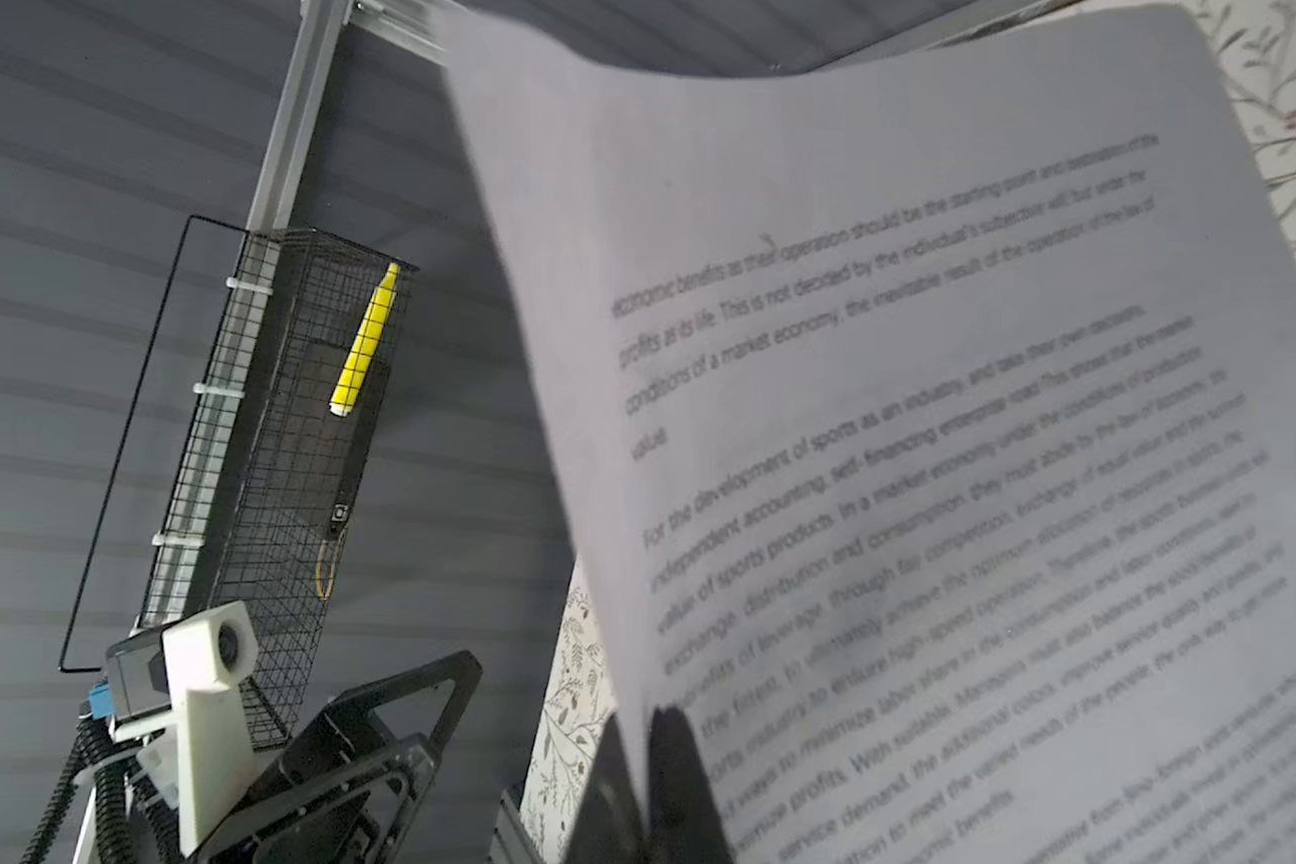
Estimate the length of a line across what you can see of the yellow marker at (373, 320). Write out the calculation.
Physical size ≈ 11.7 cm
Opposite edges: (337, 415), (395, 265)
Size in the image = √((395 − 337)² + (415 − 265)²) = 161 px
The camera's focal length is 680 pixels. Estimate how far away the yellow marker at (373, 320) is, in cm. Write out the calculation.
Distance = focal length × physical size ÷ size in the image = 680 × 11.7 ÷ 161 = 49.4 cm
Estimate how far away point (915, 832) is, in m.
0.11
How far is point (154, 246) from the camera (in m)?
0.57
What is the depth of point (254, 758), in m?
0.32
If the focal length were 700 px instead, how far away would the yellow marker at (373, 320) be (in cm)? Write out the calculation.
Distance = focal length × physical size ÷ size in the image = 700 × 11.7 ÷ 161 = 50.9 cm
